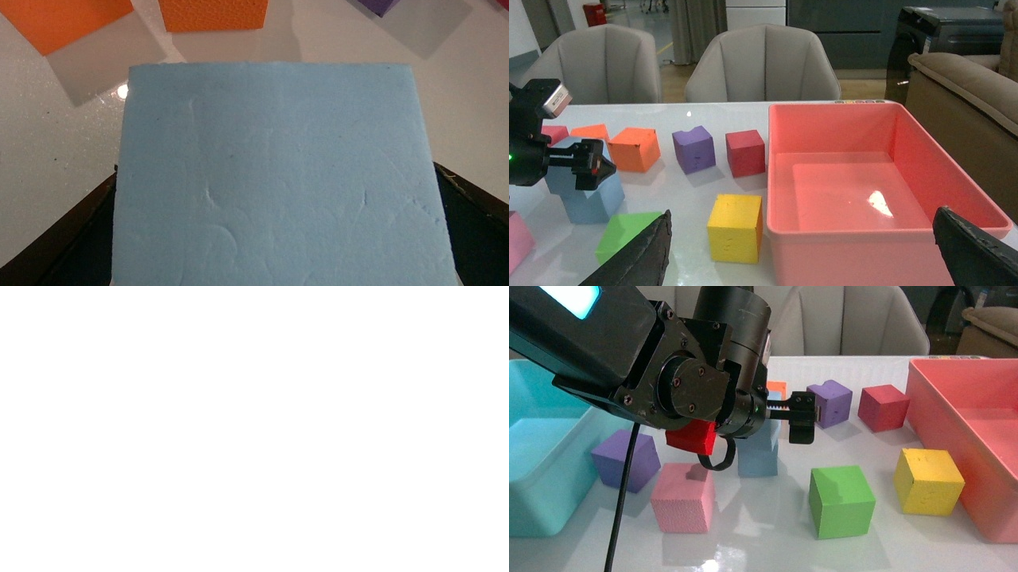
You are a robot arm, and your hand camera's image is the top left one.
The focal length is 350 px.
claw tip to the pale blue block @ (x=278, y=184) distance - 36 millimetres
